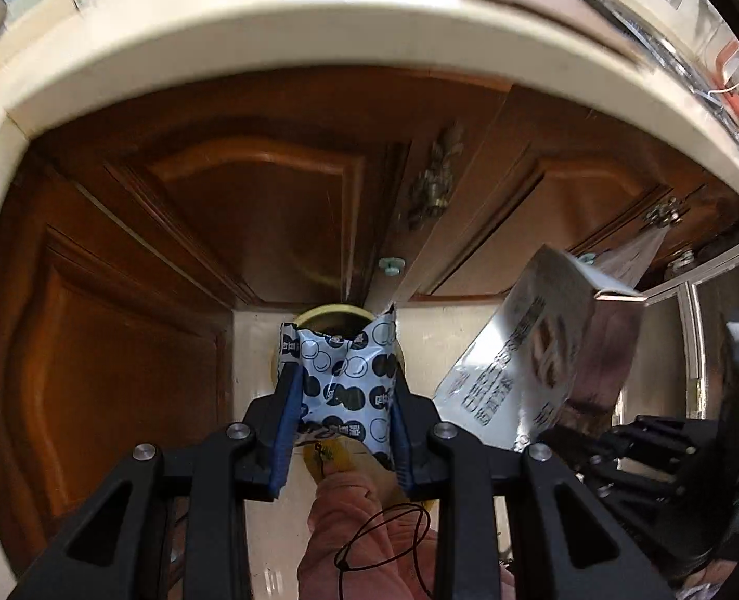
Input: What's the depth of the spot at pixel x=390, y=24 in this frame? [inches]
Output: 4.5
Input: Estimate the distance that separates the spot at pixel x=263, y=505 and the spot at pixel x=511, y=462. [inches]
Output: 33.9
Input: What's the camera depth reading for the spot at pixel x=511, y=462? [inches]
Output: 3.0
